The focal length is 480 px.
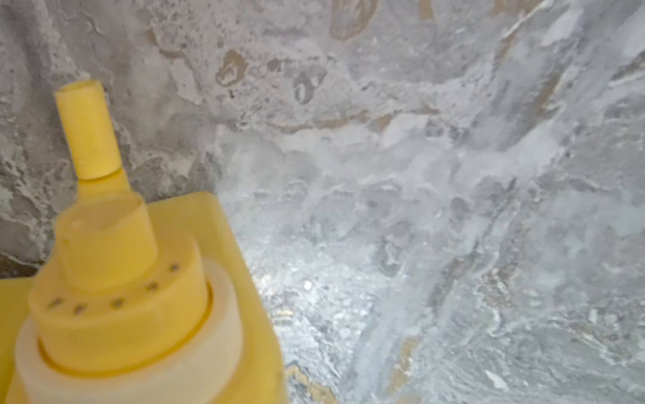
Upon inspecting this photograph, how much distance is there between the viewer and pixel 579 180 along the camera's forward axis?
0.176m

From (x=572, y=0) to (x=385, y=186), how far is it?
6.5 cm

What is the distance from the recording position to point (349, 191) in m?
0.150

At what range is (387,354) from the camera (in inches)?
7.06

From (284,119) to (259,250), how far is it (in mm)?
38

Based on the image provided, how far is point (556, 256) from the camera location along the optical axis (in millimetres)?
186

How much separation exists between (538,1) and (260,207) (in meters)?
0.088

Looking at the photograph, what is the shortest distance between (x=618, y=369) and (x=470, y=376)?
0.058 meters

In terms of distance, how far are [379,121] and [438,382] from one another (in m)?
0.097

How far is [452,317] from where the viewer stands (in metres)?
0.182

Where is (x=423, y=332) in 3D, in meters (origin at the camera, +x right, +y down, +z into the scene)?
(0.031, 0.041, 0.180)

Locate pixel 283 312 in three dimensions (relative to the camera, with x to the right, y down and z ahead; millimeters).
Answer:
(-14, 33, 158)

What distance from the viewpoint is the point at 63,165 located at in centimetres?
11.6

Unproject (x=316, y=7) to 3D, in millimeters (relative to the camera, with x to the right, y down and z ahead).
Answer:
(-3, -46, 127)

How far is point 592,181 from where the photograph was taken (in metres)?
0.178

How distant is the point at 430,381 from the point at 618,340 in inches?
2.75

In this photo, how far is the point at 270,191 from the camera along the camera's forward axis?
141 millimetres

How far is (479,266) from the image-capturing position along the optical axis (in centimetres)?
17.7
